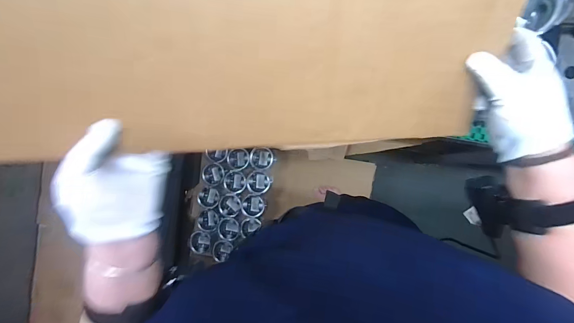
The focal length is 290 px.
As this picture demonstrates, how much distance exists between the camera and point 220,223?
1384 millimetres

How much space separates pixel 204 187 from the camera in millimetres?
1416

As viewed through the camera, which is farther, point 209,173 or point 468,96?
point 209,173

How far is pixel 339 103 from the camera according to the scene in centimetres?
31.4

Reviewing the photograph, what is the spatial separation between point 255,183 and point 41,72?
1.03 m

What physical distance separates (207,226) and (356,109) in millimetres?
1228

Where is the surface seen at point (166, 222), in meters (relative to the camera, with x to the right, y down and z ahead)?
(-0.578, 0.292, 1.407)

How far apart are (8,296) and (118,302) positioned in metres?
1.61

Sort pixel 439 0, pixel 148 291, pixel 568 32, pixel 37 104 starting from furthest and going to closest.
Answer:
pixel 568 32 → pixel 37 104 → pixel 148 291 → pixel 439 0

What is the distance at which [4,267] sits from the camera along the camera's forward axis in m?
1.34

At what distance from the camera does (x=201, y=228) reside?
4.581 ft

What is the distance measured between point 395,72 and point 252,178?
3.670 ft

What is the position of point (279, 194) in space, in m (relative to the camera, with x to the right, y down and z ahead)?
(-0.034, 0.160, 1.421)

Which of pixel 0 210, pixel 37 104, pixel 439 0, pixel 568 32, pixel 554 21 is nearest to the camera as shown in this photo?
pixel 439 0

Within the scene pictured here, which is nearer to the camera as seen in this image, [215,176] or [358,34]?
[358,34]

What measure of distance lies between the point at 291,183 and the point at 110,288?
3.708 ft

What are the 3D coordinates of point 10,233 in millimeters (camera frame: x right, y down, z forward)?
(-1278, 332, 1356)

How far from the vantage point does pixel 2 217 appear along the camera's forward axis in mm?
1317

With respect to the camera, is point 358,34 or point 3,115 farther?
point 3,115

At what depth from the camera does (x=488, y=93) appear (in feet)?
0.97

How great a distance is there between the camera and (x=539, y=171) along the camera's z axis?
0.935ft

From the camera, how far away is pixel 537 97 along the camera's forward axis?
0.28 meters

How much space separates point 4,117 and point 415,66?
0.47m
